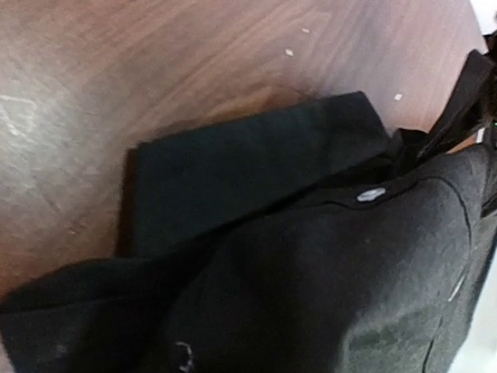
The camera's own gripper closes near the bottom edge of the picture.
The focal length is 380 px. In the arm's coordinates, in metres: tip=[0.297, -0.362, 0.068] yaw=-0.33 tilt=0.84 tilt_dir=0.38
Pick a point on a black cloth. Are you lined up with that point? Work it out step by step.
Black cloth: at (331, 287)
Where the gripper would land if it went straight down: (157, 318)
Error right in the image ≈ 0.012 m
Error up in the image ≈ 0.024 m
Image right, in the arm's axes = (cos(yaw), sin(yaw)) = (cos(-0.33), sin(-0.33)) = (0.946, -0.324)
Image up, in the arm's axes = (-sin(yaw), cos(yaw)) = (0.324, 0.946)
Move = error right * image right + error up * image up = 0.012 * (0.946, -0.324) + 0.024 * (0.324, 0.946) = (0.019, 0.019) m
New position = tip + move = (0.297, -0.362) + (0.019, 0.019) = (0.316, -0.343) m
Length of the move = sqrt(0.019^2 + 0.019^2) = 0.027 m
Lined up (within 0.02 m)? 0.027 >= 0.02, so no
